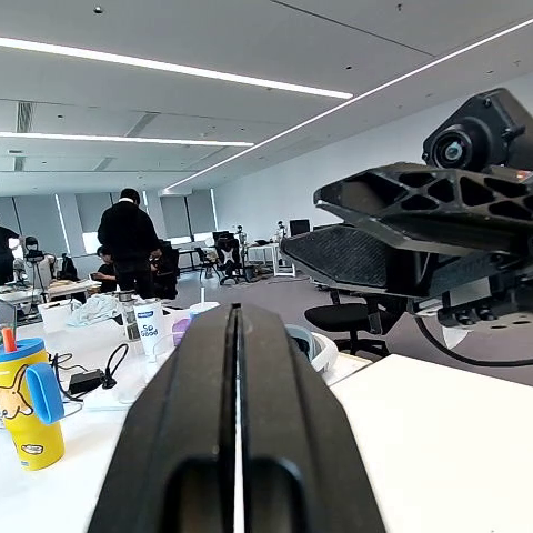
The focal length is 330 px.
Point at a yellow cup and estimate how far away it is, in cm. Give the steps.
Location: (23, 380)
Edge pixels: (16, 351), (48, 466)
Size in the image = sqrt((48 - 16)**2 + (466 - 351)**2) = 119 px
True size ~ 20.4 cm
Depth = focal length * true size / size in the image = 330 * 20.4 / 119 = 56.6 cm
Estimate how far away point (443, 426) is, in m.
0.523
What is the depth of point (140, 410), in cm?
6.3
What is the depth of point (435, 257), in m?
0.175
